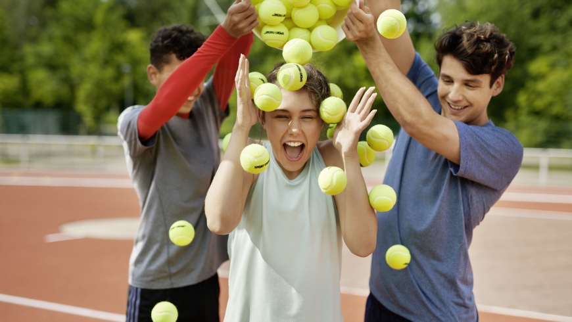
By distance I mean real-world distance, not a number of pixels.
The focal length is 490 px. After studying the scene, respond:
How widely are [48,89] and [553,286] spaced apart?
97.4 ft

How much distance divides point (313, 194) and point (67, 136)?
82.3 feet

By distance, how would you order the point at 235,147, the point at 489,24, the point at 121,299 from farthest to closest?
the point at 121,299
the point at 489,24
the point at 235,147

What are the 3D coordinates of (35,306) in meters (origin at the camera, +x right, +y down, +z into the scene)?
(-2.86, 1.66, 5.62)

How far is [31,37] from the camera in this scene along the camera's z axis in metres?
41.7

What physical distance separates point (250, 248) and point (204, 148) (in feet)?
3.12

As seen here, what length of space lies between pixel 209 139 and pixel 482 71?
155 centimetres

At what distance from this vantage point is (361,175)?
200cm

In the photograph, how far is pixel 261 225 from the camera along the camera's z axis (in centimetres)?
213

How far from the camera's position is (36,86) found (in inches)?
1184

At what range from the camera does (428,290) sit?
237 centimetres

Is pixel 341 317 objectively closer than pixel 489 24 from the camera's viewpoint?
Yes

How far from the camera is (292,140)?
2039mm

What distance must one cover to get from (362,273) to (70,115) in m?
21.8

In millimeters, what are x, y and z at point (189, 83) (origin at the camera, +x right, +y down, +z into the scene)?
(-480, -382, 2436)

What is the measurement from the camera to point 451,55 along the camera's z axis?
252cm

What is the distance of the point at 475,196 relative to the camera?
2.45 metres

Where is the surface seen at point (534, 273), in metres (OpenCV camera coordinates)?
(3.50, 1.59, 6.93)

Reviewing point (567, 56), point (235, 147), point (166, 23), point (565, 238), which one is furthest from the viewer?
point (166, 23)

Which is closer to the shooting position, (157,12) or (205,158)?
(205,158)

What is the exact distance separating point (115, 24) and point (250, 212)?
28732 millimetres

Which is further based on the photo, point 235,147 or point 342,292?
point 342,292

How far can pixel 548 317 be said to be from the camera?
5363 mm
